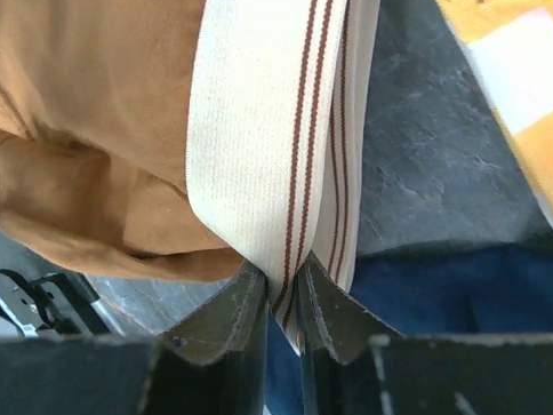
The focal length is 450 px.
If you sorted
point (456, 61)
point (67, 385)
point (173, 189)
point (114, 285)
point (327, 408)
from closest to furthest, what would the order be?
point (67, 385)
point (327, 408)
point (456, 61)
point (173, 189)
point (114, 285)

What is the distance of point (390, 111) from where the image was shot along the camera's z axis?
0.470 ft

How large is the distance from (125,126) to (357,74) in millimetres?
98

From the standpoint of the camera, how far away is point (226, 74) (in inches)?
4.27

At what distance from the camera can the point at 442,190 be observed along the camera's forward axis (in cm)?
14.9

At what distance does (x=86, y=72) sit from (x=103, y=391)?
0.176 metres

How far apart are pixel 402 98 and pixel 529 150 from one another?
0.041m

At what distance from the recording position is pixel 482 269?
0.489ft

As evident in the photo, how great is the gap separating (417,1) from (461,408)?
12.1 cm

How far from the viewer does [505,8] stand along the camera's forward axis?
10.6 centimetres

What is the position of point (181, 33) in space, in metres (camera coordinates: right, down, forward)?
(-0.033, -0.060, 0.154)

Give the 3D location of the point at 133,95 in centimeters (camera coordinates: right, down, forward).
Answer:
(-5.6, -4.4, 17.4)

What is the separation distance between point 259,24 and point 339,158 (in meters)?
0.057

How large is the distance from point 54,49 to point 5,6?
0.029 m

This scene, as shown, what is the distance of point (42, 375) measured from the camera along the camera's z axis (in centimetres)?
3.4

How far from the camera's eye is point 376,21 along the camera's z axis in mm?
128

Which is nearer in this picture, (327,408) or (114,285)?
(327,408)

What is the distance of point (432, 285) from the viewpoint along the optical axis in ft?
0.524

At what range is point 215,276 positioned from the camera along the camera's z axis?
18.1 centimetres

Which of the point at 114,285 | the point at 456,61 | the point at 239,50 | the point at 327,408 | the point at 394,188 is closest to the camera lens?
the point at 327,408

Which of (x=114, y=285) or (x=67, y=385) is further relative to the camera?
(x=114, y=285)

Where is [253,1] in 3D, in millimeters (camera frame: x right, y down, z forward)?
(-5, -47, 101)

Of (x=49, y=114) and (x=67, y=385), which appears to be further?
(x=49, y=114)
